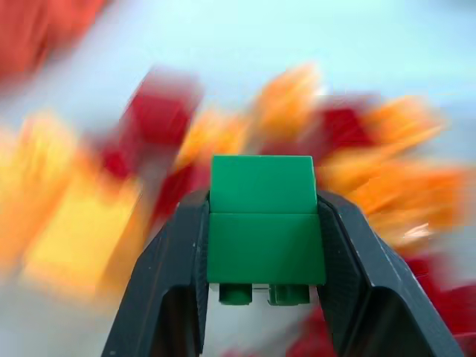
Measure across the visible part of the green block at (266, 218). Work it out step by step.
True span ≈ 3.7 cm
Edges: (265, 283), (267, 156)
Span in pixels = √((267 − 265)² + (283 − 156)²) = 127 px
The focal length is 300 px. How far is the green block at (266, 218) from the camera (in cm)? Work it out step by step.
Distance = focal length × true span ÷ span in pixels = 300 × 3.7 ÷ 127 = 8.7 cm
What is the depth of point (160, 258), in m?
0.063
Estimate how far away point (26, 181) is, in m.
0.130
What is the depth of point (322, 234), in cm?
7.9
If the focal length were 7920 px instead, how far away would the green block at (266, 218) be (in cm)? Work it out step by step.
Distance = focal length × true span ÷ span in pixels = 7920 × 3.7 ÷ 127 = 230.7 cm
